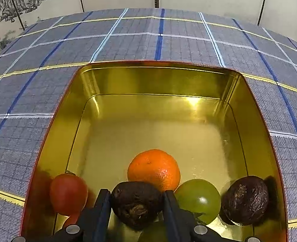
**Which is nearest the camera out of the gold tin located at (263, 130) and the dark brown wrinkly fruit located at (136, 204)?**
dark brown wrinkly fruit

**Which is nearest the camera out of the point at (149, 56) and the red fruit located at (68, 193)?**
red fruit located at (68, 193)

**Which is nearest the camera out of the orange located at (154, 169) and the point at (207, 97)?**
orange located at (154, 169)

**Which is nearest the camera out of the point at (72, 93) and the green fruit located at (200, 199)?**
green fruit located at (200, 199)

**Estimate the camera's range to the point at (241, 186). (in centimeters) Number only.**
12.5

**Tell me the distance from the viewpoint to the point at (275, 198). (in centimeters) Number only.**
10.1

